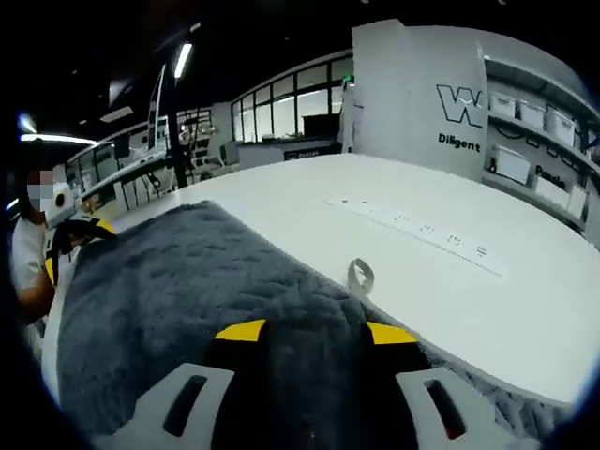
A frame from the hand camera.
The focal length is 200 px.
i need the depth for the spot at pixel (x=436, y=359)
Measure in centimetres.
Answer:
Approx. 9.0 centimetres.
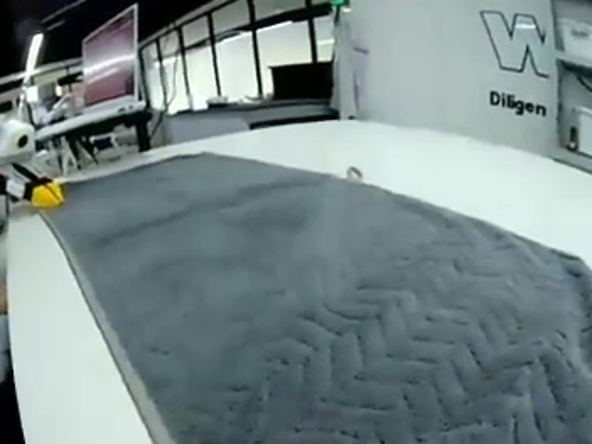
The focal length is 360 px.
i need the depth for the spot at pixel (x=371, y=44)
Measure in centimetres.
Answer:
Approx. 269.1 centimetres.
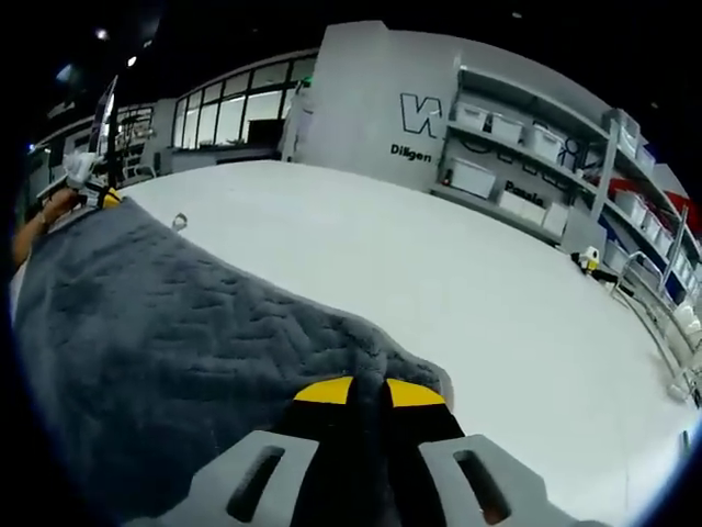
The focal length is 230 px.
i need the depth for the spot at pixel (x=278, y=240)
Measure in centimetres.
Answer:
Approx. 25.5 centimetres.
